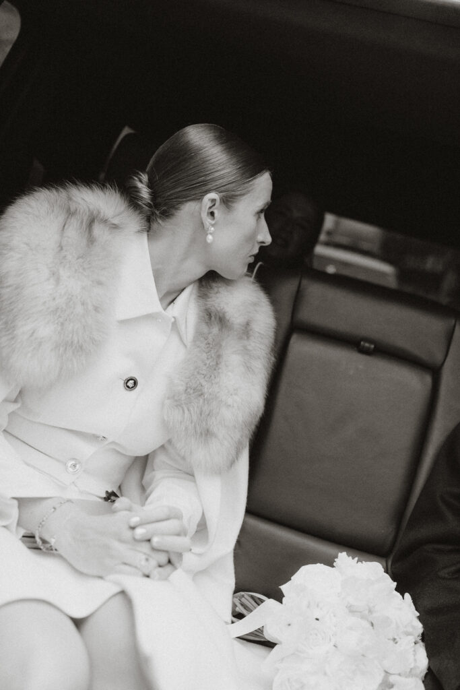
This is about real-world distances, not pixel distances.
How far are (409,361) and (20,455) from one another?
103cm

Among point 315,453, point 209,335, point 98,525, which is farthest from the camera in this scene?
point 315,453

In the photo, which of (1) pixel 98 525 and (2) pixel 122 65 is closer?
(1) pixel 98 525

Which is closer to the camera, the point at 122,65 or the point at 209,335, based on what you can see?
the point at 209,335

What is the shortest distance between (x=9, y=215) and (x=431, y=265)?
1364mm

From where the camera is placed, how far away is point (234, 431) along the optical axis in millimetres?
1493

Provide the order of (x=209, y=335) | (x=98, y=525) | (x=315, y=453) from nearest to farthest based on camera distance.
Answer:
1. (x=98, y=525)
2. (x=209, y=335)
3. (x=315, y=453)

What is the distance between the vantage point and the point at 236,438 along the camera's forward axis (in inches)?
59.1

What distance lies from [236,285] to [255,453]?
0.47 meters

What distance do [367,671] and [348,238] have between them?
1.50 metres

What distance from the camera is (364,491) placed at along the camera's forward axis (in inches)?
70.1

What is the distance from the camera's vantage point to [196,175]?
4.85 ft

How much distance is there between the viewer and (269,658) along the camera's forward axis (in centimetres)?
127

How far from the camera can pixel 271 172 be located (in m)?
1.57

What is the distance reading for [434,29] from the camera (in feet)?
4.46

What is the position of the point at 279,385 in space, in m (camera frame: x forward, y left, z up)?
(1.84, -0.13, -0.11)

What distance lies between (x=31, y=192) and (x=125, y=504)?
0.72 metres

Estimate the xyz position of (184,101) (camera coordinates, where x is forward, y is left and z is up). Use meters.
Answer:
(2.09, 0.14, 0.75)

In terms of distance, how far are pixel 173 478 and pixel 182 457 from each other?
0.18ft

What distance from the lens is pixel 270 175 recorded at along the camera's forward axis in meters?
1.56

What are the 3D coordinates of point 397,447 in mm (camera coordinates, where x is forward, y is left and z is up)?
(1792, -440, -267)

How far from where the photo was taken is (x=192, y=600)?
131cm
